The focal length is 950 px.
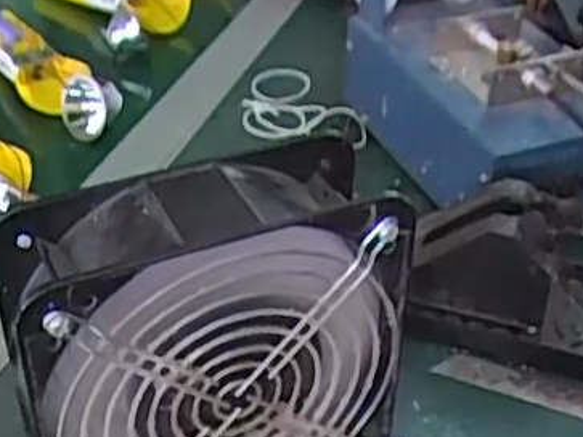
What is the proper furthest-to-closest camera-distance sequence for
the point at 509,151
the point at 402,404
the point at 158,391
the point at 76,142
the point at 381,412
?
the point at 76,142
the point at 509,151
the point at 402,404
the point at 381,412
the point at 158,391

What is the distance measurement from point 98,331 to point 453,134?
317 millimetres

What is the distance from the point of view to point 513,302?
0.478m

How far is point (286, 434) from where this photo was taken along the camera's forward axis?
0.384 m

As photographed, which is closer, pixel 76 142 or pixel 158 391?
pixel 158 391

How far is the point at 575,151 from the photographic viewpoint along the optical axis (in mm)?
540

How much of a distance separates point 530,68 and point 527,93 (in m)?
0.021

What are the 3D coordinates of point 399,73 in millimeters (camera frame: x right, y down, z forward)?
(69, -93, 616)

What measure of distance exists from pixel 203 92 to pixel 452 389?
693mm

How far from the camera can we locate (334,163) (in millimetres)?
382

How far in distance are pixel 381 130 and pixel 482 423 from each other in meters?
0.235

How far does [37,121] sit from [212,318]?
42.4 centimetres

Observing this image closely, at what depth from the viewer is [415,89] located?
1.990 feet

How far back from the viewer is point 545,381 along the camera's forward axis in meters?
0.474

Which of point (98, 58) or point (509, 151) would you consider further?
point (98, 58)

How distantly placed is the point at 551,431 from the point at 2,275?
10.54 inches

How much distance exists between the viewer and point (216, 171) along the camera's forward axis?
13.80 inches

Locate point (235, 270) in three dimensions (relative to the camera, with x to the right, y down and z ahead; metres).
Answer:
(-0.019, 0.018, 0.321)

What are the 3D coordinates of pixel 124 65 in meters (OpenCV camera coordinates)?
(-0.139, -0.128, 0.791)

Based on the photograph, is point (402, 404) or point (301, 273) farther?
point (402, 404)

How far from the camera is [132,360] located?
320mm

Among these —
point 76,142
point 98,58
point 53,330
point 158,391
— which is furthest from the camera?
point 98,58

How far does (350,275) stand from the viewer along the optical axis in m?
0.347
